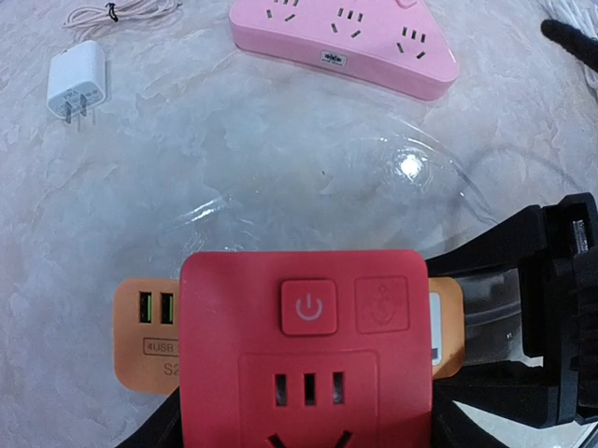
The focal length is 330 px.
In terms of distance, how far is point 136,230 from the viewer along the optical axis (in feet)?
0.566

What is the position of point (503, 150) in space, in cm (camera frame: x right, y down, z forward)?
(14.3, -5.2, 19.8)

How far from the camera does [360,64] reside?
185 millimetres

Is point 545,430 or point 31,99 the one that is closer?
point 545,430

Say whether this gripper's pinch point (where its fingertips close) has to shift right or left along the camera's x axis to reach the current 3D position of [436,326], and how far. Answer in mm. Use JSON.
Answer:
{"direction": "right", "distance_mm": 61}

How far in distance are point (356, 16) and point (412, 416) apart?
0.207 metres

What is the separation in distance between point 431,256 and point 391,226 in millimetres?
29

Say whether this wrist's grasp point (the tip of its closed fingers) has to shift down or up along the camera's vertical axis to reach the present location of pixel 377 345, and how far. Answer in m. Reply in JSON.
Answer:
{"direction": "up", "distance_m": 0.024}

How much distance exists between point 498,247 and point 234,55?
19.8cm

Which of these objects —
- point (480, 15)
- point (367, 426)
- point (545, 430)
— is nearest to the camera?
point (367, 426)

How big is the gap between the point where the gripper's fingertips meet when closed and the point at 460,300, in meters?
0.090

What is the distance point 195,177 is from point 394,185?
11.5 centimetres

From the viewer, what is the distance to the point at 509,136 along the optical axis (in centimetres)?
20.2

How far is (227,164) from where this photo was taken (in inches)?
7.25

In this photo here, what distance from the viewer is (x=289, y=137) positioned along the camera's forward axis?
19.0 centimetres

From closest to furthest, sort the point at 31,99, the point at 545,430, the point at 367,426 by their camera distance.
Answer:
the point at 367,426 → the point at 545,430 → the point at 31,99

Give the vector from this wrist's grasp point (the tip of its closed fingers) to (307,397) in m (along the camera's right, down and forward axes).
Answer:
(0.000, -0.013, -0.028)

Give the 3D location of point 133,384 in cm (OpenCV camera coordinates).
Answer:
(-6.9, 6.6, 11.3)

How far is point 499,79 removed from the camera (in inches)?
8.46

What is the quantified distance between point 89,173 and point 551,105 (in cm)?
36.1

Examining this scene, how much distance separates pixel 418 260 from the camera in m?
0.075

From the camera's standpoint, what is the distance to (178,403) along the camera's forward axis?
0.237 ft

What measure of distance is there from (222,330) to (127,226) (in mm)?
136

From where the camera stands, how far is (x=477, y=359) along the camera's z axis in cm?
16.5

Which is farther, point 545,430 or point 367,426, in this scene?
point 545,430

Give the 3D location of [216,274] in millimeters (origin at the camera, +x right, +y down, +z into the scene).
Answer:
(-18, 11, 71)

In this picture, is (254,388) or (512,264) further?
(512,264)
